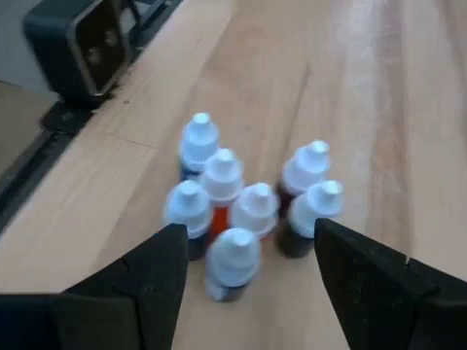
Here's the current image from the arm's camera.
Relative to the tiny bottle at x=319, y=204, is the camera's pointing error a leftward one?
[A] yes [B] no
[A]
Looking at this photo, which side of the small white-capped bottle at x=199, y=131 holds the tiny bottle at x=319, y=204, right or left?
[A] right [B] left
[A]
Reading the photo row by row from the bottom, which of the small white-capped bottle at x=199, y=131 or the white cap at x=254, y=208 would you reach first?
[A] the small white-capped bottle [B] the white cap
[B]
